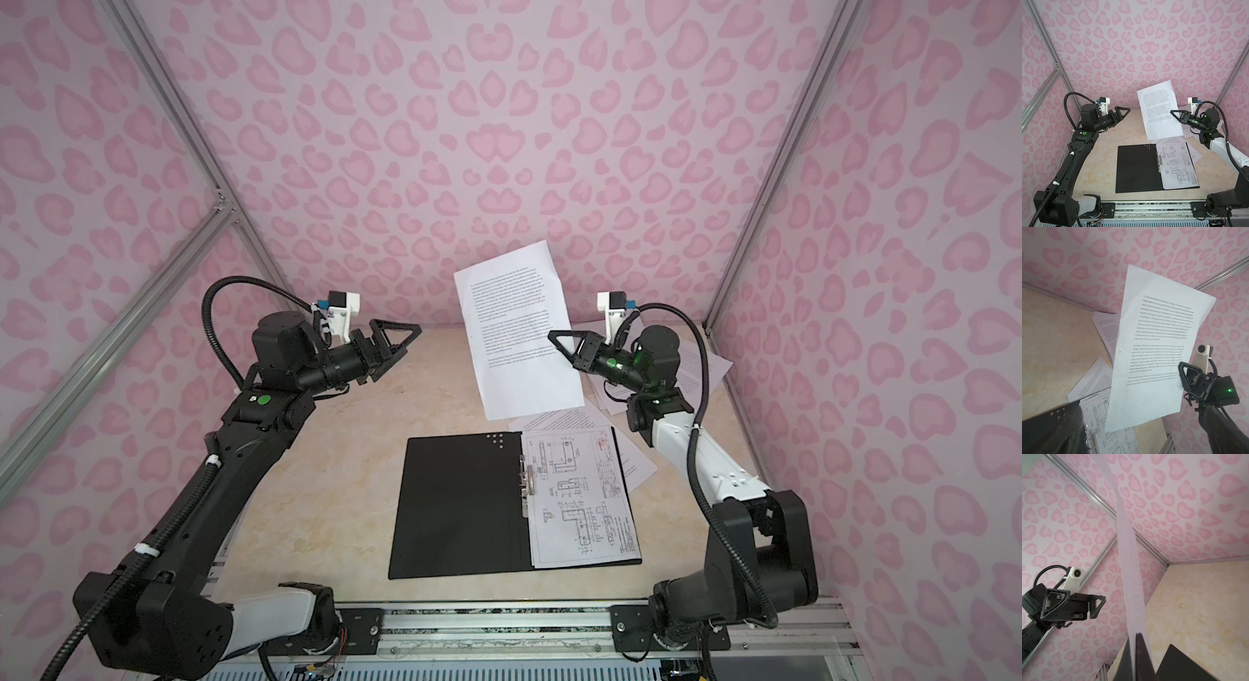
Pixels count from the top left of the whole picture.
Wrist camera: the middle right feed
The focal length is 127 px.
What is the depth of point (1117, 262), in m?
0.469
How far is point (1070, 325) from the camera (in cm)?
48.6
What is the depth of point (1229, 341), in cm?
70.5
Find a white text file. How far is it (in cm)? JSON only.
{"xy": [1158, 348], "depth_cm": 26.9}
